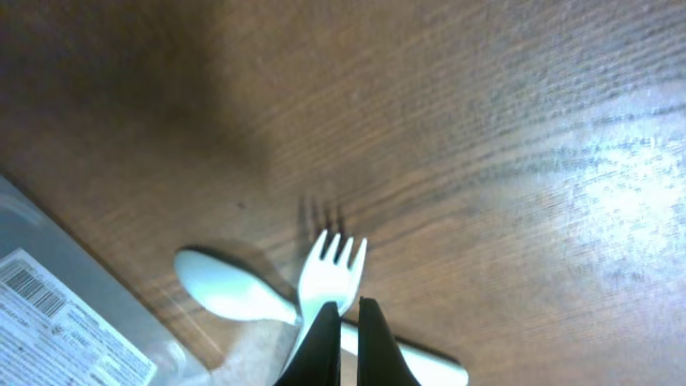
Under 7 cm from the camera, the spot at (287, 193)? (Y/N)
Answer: N
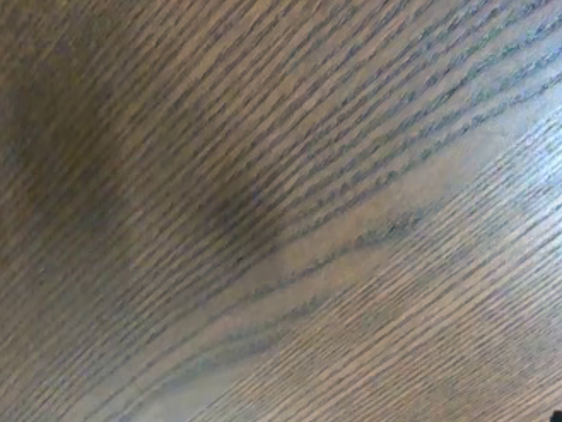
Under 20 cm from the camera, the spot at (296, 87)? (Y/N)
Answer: Y
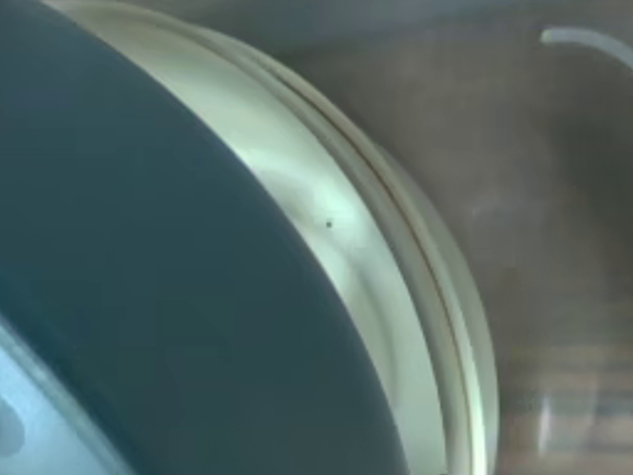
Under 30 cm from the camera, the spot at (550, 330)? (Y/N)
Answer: Y
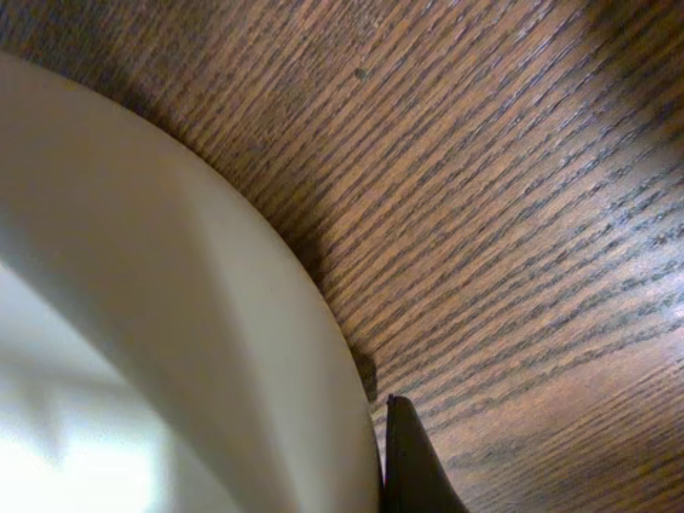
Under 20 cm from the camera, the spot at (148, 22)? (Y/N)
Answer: Y
